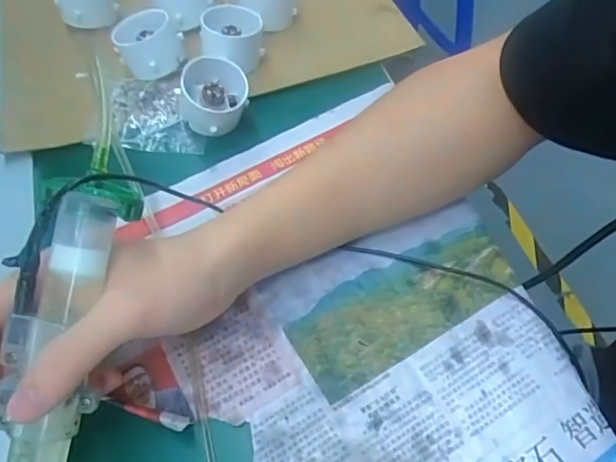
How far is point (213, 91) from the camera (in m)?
0.400
